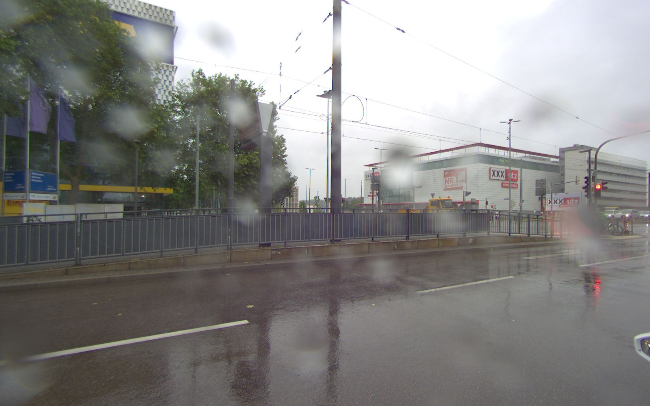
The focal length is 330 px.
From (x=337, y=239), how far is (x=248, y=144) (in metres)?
3.57

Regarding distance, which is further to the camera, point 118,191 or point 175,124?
point 118,191

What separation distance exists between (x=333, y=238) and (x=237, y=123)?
13.8 ft

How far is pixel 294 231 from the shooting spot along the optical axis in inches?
344

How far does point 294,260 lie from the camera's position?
8004mm

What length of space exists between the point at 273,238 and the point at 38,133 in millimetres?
33500

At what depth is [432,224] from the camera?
37.4 ft

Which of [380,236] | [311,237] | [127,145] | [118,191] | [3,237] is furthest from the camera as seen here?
[118,191]

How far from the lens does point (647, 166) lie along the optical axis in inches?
450

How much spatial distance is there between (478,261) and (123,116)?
3026 cm

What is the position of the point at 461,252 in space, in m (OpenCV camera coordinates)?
(4.28, 1.45, 10.65)

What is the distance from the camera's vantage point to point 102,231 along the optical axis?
256 inches

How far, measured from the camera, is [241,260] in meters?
7.68

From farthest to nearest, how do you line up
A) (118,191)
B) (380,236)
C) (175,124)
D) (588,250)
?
(118,191) > (175,124) > (588,250) > (380,236)

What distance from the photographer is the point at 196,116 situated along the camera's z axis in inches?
299

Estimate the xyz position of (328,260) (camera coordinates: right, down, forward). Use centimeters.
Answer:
(3, 134, 847)

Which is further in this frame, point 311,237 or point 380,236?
point 380,236

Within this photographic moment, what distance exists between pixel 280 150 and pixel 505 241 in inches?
1268

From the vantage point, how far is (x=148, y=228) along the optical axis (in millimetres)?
6955

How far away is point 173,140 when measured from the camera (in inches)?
1255

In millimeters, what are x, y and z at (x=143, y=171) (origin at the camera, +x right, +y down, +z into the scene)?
(-18511, -3302, 33520)

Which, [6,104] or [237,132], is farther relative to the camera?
[6,104]

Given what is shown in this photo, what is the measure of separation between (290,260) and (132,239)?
3.36 metres
